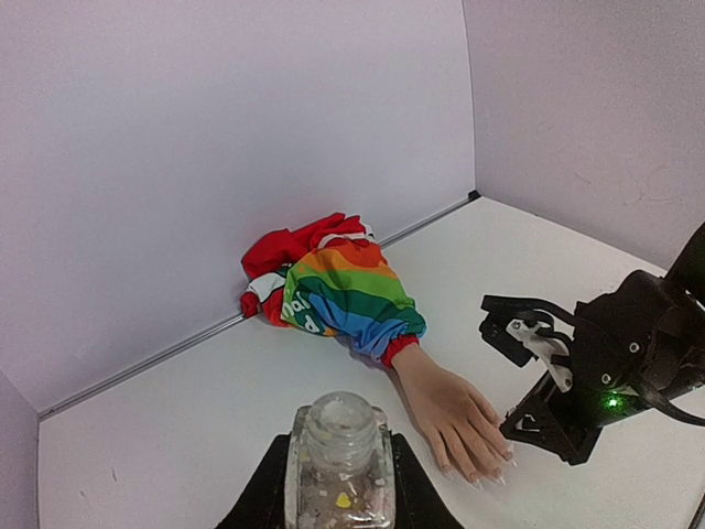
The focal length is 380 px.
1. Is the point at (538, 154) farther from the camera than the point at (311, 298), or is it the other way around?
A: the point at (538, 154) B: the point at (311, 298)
A
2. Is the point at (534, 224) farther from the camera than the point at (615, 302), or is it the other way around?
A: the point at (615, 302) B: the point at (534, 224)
B
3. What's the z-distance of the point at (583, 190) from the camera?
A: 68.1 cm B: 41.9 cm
A
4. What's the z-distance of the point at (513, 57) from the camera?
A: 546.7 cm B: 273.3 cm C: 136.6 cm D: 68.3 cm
D
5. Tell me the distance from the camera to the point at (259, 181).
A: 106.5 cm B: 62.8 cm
B
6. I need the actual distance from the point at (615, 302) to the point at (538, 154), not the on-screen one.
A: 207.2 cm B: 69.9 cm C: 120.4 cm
B
